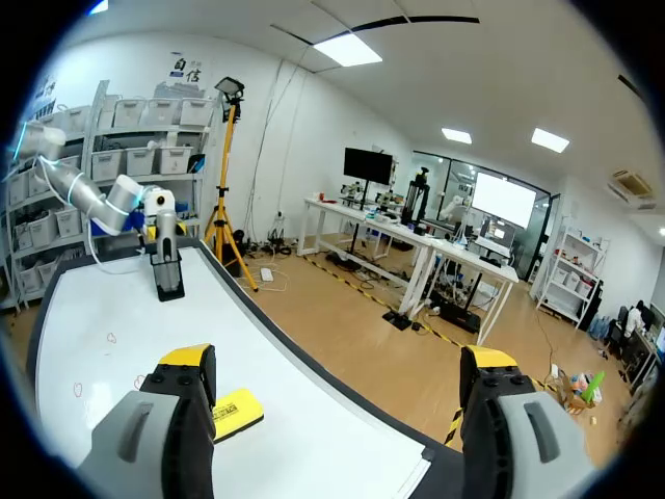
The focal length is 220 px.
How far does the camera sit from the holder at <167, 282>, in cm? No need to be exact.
Roughly 39 centimeters.
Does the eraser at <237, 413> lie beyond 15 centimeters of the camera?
Yes.
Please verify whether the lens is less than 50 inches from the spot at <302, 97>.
No.
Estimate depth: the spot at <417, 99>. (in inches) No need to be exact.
It's 107 inches away.
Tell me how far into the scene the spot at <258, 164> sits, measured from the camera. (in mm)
2459 millimeters from the camera.
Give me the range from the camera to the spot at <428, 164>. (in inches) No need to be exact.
Depth: 205 inches.
